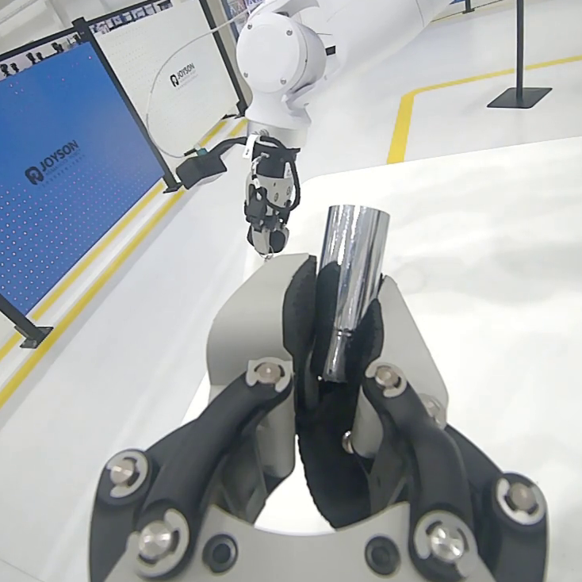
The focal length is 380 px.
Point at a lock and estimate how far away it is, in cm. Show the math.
Pixel: (352, 283)
Opposite edges: (335, 381), (359, 206)
Apparent size = sqrt((359 - 335)^2 + (381 - 206)^2) = 177 px
Actual size ≈ 5.3 cm
Depth = focal length * actual size / apparent size = 380 * 5.3 / 177 = 11.4 cm
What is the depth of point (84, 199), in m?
2.26
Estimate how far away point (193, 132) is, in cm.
327.4
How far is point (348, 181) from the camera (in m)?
0.81
